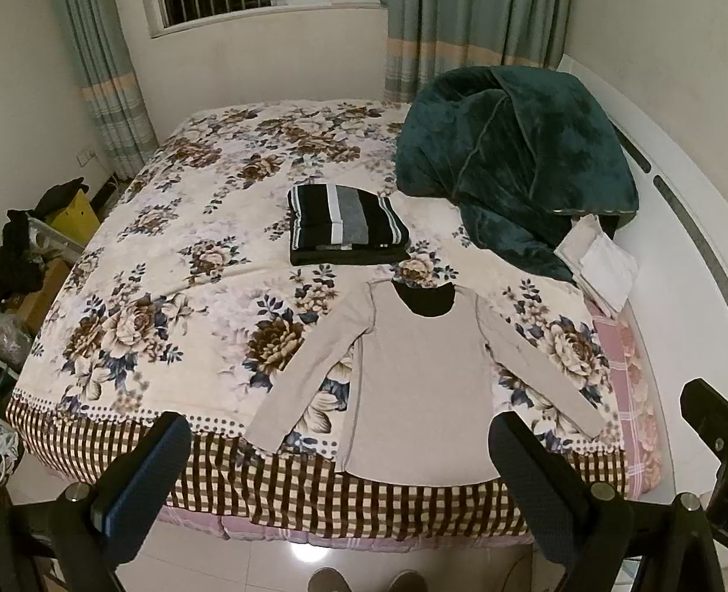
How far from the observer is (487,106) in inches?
43.68

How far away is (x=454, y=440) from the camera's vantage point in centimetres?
71.3

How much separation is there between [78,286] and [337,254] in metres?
0.887

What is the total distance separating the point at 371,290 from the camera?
965 mm

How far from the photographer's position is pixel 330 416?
741 millimetres

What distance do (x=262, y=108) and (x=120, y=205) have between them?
0.877m

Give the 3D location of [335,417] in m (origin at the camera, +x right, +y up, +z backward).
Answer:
(-0.058, -0.256, -0.742)

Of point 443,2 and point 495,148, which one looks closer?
point 495,148

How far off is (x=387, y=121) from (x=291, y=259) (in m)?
0.916

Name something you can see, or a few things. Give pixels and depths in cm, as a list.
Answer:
- dark green blanket (513,160): 107.6 cm
- floral bed (193,272): 97.7 cm

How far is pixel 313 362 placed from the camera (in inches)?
32.21

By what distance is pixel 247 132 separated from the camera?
1.486 meters

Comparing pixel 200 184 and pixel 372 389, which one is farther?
pixel 200 184

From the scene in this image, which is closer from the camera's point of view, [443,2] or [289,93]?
[443,2]

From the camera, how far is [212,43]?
1587 mm

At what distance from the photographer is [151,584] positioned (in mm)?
819

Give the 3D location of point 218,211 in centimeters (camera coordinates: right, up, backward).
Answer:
(-49.3, 29.1, -114.8)

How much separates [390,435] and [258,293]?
50.0 centimetres
